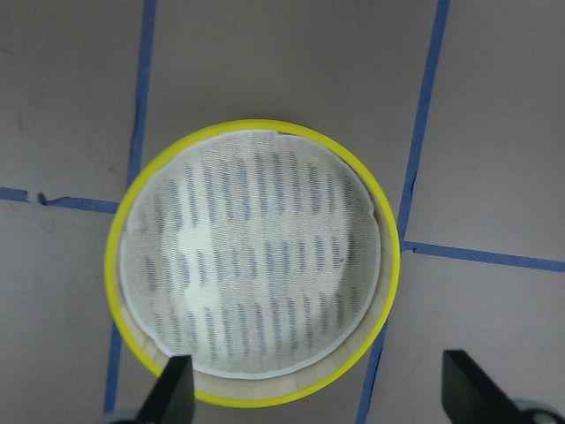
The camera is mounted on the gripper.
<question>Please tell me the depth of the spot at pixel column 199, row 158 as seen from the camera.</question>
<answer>I'd say 12.6 in.</answer>
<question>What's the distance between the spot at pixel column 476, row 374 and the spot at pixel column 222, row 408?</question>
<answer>approx 12.5 in</answer>
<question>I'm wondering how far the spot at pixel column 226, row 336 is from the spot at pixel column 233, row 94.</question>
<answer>Somewhere around 8.0 in.</answer>
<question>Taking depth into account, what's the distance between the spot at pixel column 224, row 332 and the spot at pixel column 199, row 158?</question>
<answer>Looks like 5.8 in.</answer>
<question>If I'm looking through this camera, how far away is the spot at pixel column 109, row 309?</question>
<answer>Depth: 14.3 in.</answer>
